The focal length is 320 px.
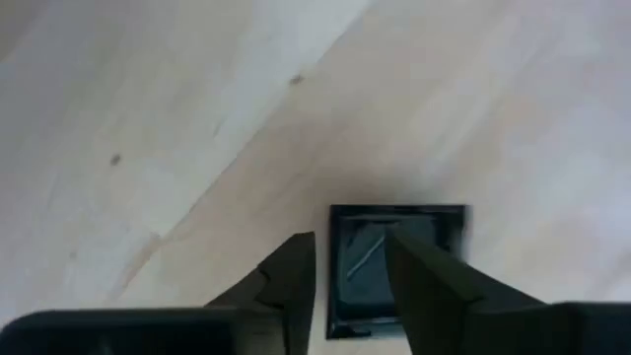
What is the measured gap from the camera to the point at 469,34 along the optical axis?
14.0 centimetres

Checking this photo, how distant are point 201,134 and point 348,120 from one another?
6.4 centimetres

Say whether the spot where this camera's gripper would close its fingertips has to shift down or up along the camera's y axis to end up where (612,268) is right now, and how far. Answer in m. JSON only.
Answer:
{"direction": "down", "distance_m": 0.028}

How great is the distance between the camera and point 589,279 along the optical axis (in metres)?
0.167

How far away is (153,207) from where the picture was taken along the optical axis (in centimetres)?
13.9

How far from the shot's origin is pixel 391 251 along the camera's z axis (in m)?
0.097

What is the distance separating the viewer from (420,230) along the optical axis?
0.473ft

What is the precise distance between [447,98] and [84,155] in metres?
0.159

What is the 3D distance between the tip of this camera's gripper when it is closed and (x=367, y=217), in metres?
0.034

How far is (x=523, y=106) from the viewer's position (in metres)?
0.148

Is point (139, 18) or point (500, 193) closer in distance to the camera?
point (139, 18)

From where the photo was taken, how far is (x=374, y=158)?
0.145m

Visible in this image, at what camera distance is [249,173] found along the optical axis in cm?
14.1

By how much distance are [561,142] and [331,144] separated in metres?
0.112

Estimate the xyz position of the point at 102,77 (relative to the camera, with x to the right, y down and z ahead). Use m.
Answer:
(-0.088, -0.042, 0.129)

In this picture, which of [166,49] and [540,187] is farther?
[540,187]

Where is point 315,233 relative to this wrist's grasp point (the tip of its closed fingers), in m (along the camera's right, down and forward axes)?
(-0.011, 0.005, 0.038)

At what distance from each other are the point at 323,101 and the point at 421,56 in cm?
4.7

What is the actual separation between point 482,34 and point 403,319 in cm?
12.6

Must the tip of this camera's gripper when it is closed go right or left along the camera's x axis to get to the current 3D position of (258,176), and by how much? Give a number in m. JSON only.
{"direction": "left", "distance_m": 0.036}

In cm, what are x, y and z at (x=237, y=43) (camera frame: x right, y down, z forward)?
(-3.4, -5.7, 13.2)

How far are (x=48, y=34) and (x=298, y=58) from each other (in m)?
0.098

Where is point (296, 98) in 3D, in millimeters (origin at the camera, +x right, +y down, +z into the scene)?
(-9, -35, 138)

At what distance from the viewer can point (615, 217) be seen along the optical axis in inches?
6.38
